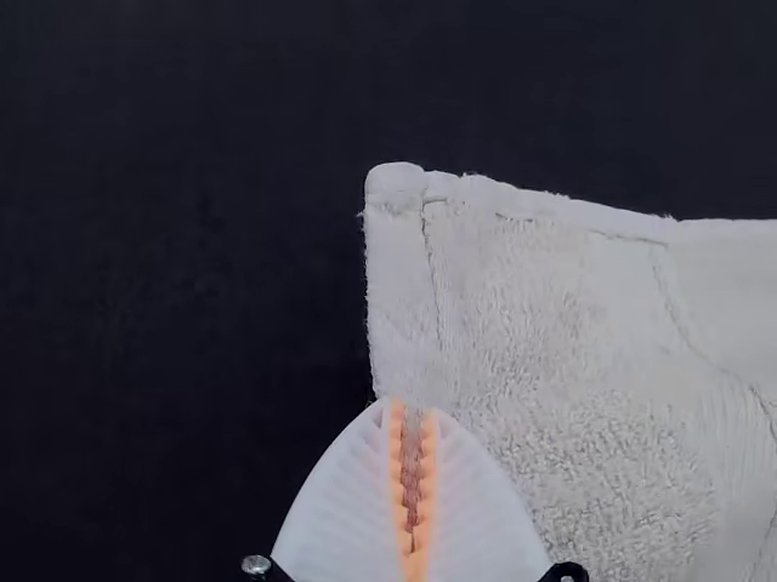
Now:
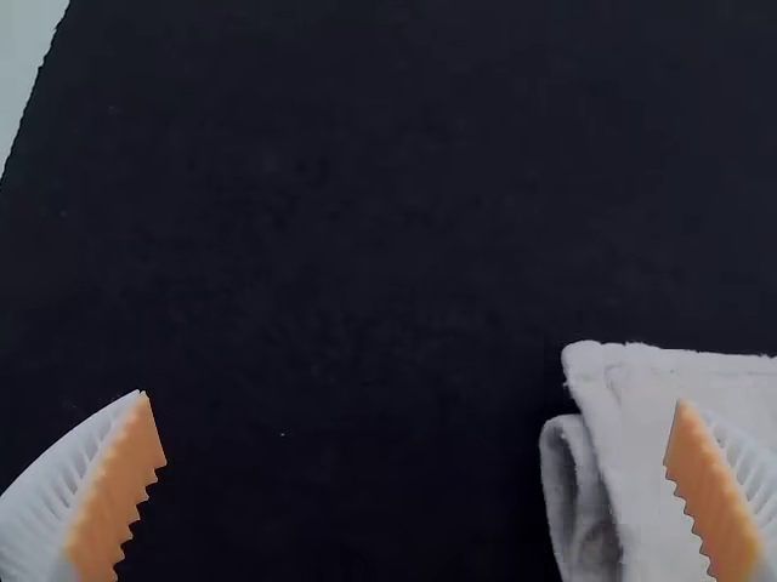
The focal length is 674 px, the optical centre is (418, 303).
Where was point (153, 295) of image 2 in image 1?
out of view
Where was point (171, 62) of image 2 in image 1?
out of view
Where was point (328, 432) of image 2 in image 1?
out of view
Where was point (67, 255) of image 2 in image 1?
out of view
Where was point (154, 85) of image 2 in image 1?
out of view
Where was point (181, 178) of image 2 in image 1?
out of view
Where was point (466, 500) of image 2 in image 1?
out of view
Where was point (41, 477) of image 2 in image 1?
on the gripper
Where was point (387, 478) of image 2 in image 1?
out of view
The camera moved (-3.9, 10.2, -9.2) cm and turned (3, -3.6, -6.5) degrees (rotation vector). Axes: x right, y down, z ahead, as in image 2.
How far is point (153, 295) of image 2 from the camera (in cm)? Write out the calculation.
Same point in image 1: out of view, so can't triangulate
Depth ≈ 22.1 cm
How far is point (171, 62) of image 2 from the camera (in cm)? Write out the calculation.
Same point in image 1: out of view, so can't triangulate
Depth ≈ 27.7 cm
